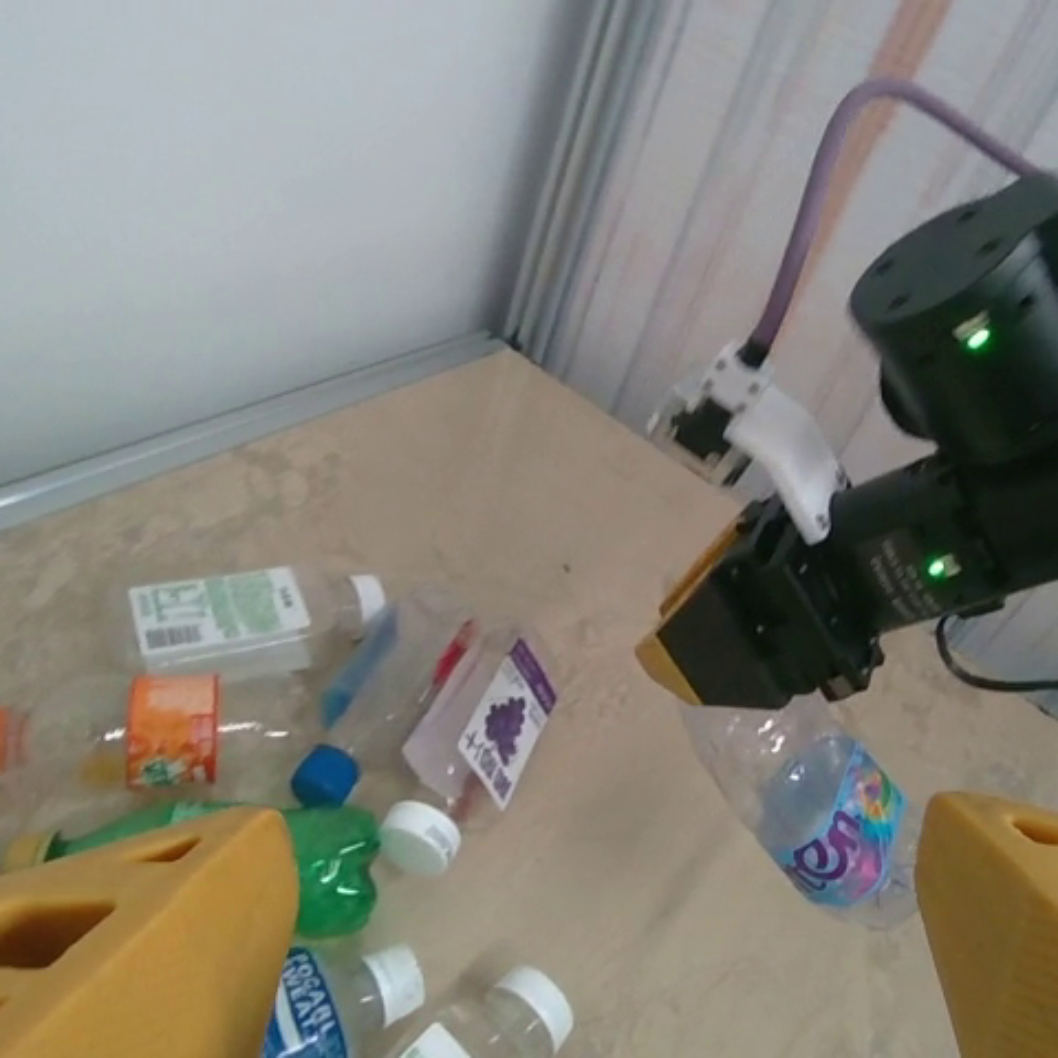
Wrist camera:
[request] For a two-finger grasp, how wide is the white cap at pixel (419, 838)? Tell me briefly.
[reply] The estimated width of the white cap at pixel (419, 838) is 3.9 centimeters.
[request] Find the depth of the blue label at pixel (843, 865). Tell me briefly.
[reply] The blue label at pixel (843, 865) has a depth from the camera of 37.1 centimeters.
